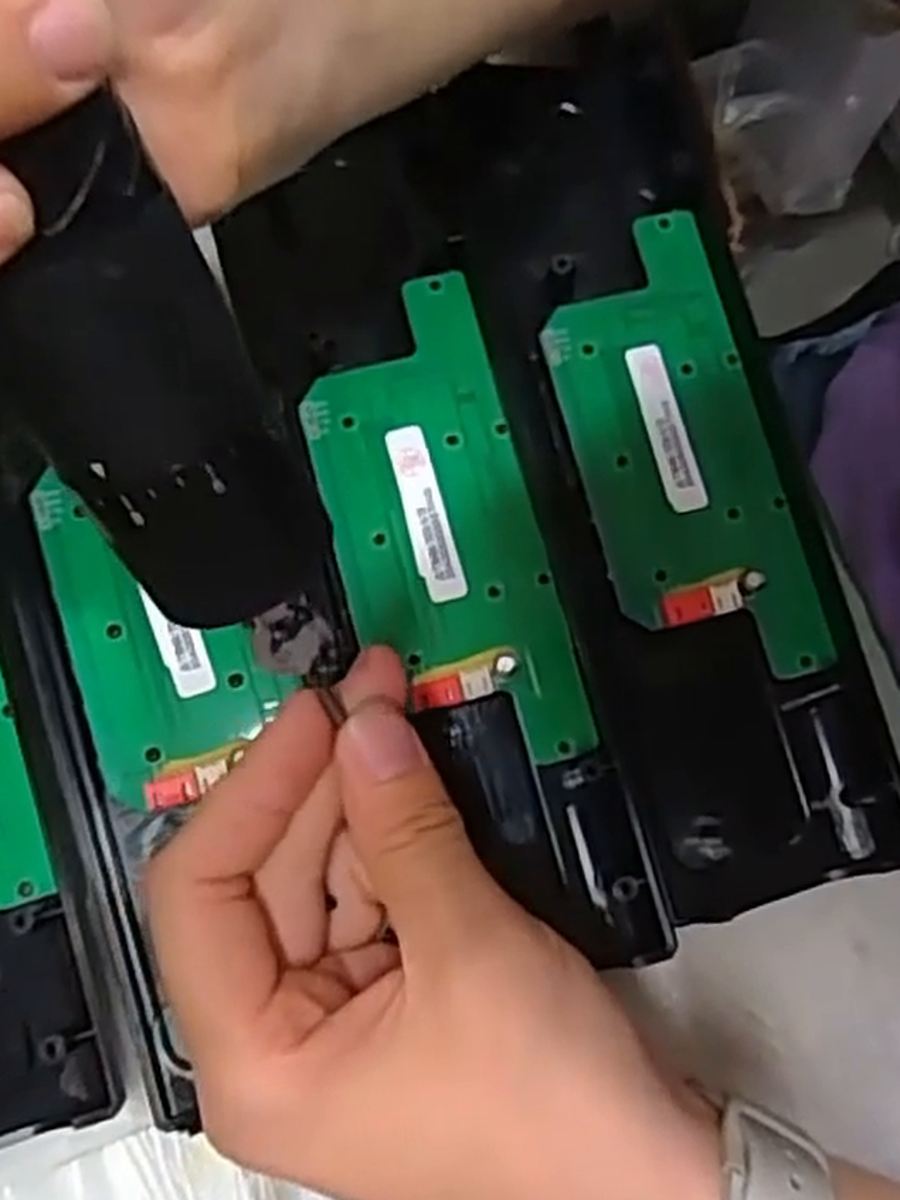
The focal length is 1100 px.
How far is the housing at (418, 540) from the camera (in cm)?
29.5
